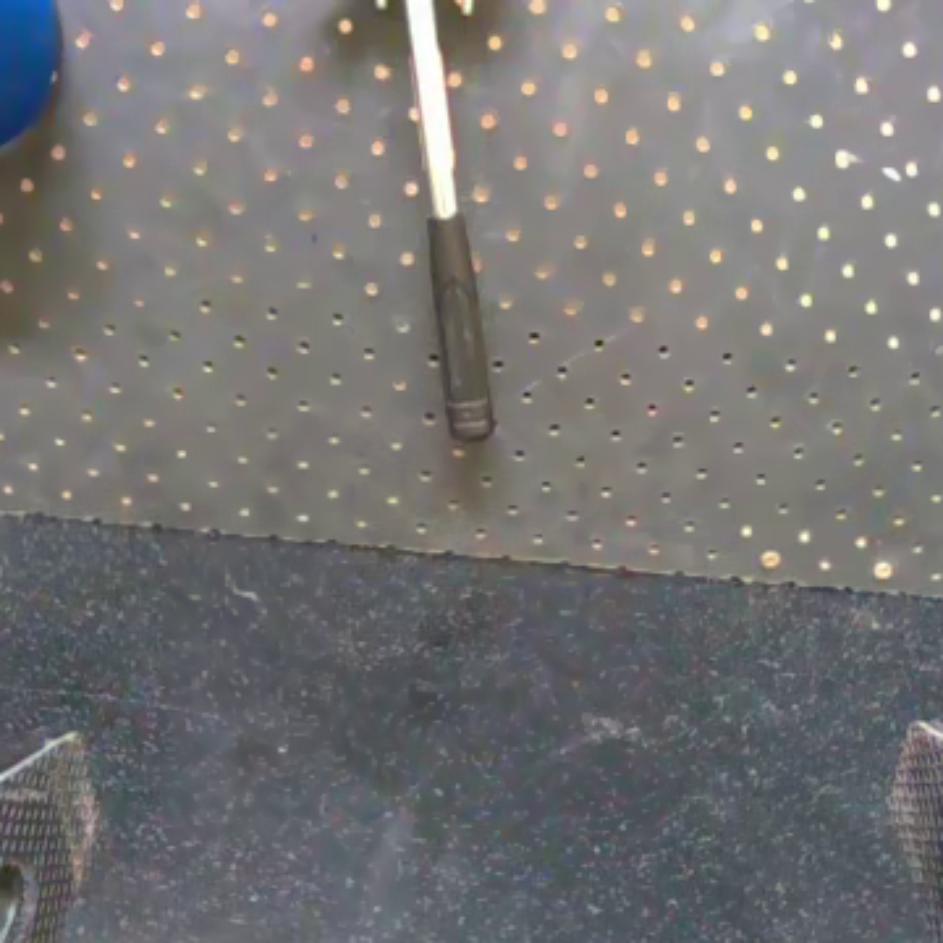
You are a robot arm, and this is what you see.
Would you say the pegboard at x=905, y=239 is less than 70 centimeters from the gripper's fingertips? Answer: yep
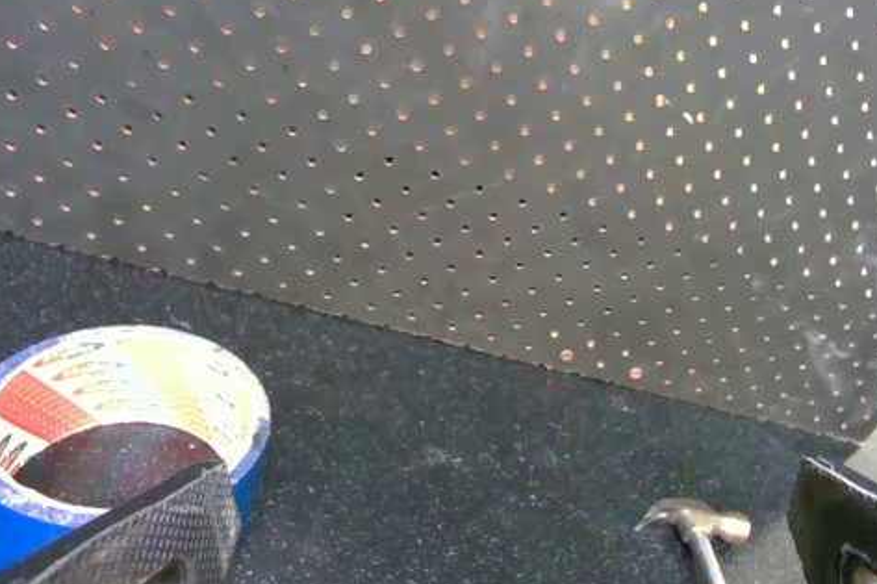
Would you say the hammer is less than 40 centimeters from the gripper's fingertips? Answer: yep
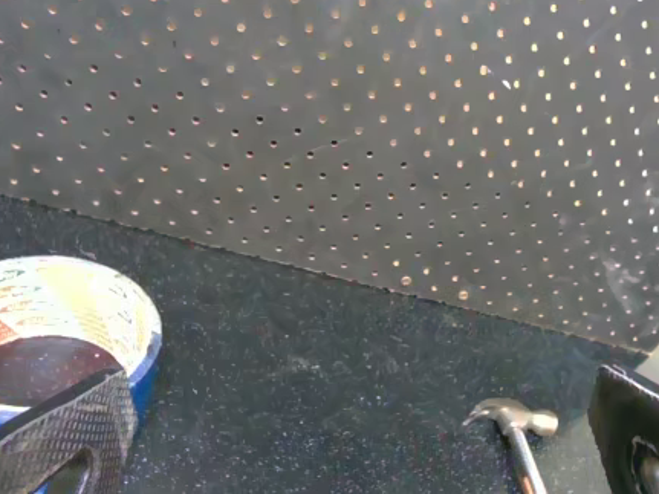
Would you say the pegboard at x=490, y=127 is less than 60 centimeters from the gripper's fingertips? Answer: yep
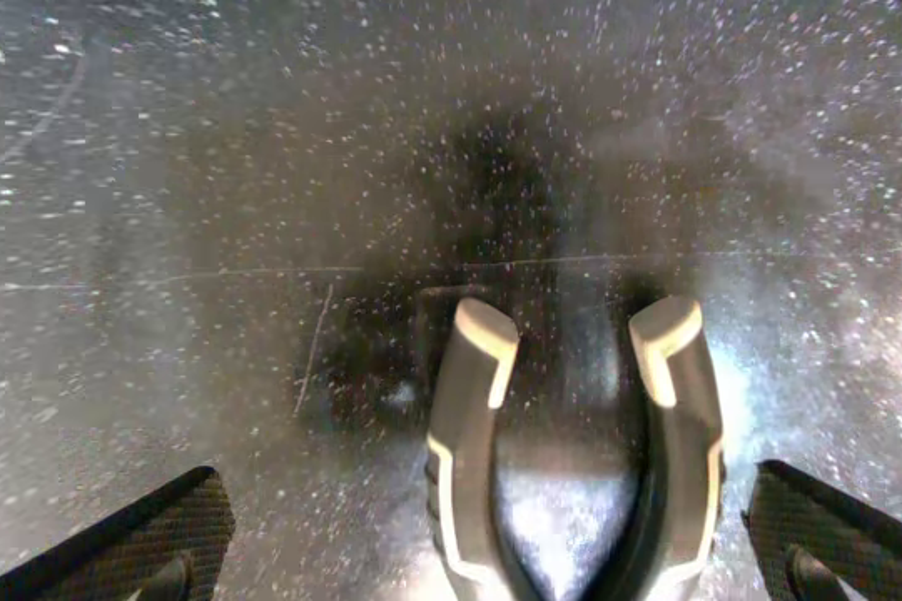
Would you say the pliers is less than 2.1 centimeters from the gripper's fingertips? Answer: nope
